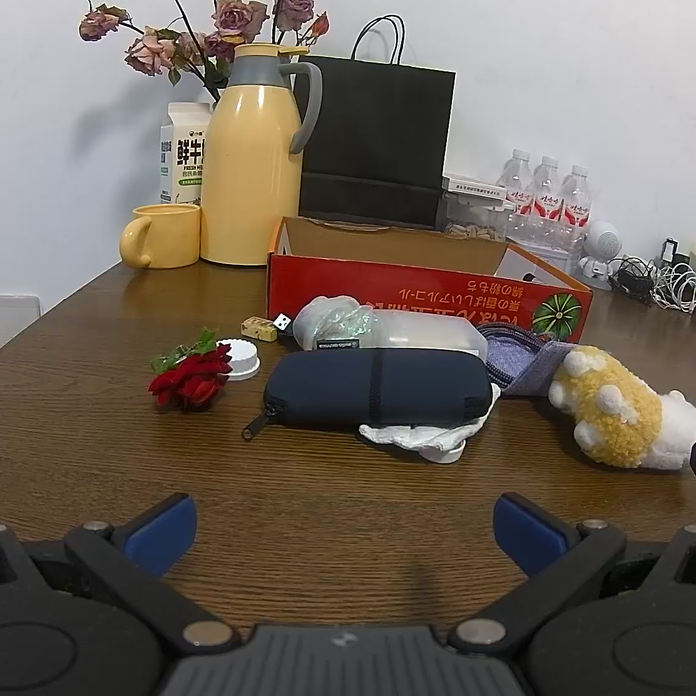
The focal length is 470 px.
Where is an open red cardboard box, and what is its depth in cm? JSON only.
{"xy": [430, 289], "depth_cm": 41.7}
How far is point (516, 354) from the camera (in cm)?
40.1
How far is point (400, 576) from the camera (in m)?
0.197
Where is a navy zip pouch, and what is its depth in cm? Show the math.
Position in the image: (380, 386)
Edge pixels: (262, 395), (490, 383)
Span in the image = √((490 - 262)² + (395 - 383)²) = 228 px
True span ≈ 14.0 cm
Distance = focal length × true span / span in the image = 470 × 14.0 / 228 = 28.9 cm
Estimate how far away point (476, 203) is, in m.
0.685
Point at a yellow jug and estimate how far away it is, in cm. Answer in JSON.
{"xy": [255, 170], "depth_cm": 55.0}
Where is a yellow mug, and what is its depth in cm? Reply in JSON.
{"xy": [164, 236], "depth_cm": 55.7}
